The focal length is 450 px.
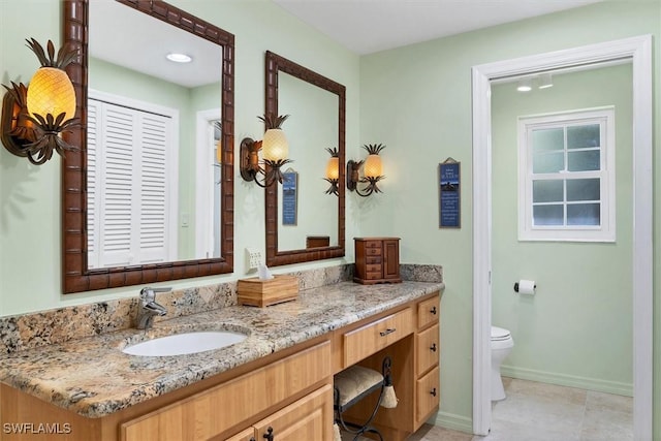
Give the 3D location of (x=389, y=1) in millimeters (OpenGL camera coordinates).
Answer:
(314, 1156, -2371)

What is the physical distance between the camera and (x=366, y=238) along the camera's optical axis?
284cm

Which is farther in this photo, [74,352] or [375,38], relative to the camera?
[375,38]

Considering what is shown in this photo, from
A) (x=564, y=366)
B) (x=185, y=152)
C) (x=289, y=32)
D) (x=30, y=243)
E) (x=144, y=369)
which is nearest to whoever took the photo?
(x=144, y=369)

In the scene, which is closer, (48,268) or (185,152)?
(48,268)

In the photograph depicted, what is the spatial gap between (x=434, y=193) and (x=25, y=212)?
7.14 feet

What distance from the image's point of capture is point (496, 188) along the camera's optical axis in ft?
12.4

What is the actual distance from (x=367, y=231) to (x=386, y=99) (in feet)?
2.98

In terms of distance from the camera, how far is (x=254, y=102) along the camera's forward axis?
2236 mm

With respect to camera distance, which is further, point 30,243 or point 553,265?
point 553,265

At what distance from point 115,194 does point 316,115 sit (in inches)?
55.4

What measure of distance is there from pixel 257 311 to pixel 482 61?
1.99 m

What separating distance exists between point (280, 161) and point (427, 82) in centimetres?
125

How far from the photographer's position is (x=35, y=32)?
1375mm

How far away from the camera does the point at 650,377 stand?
7.43 feet

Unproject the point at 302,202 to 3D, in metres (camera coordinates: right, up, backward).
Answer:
(-0.16, 0.10, -2.56)

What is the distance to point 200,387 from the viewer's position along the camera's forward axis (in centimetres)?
118

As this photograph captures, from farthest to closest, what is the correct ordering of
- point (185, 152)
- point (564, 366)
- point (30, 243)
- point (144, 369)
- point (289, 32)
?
1. point (564, 366)
2. point (289, 32)
3. point (185, 152)
4. point (30, 243)
5. point (144, 369)

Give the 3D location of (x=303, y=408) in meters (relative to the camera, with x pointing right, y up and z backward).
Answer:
(-0.10, -0.65, -1.56)

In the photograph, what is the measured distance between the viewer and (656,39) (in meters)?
2.26

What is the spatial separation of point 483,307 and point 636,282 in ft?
2.56

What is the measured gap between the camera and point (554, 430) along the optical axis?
2.72 metres

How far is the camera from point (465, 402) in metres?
2.72
